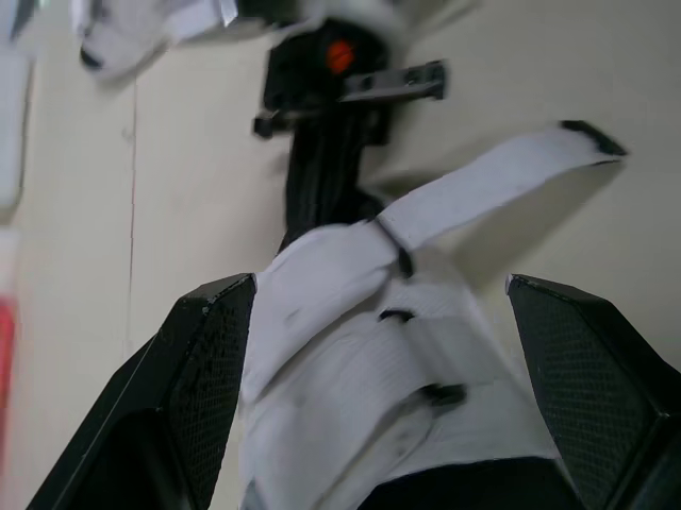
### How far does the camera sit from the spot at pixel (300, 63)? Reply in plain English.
Along the camera's viewing axis, the spot at pixel (300, 63) is 6.4 inches out.

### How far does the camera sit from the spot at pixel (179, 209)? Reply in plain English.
Along the camera's viewing axis, the spot at pixel (179, 209) is 12.5 inches out.

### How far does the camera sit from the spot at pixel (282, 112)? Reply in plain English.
Along the camera's viewing axis, the spot at pixel (282, 112) is 6.7 inches out.

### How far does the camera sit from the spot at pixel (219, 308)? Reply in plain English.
Along the camera's viewing axis, the spot at pixel (219, 308) is 3.0 inches out.

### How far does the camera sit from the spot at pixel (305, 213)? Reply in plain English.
Along the camera's viewing axis, the spot at pixel (305, 213) is 7.5 inches out.

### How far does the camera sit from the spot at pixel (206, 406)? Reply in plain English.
Along the camera's viewing axis, the spot at pixel (206, 406) is 2.8 inches out.

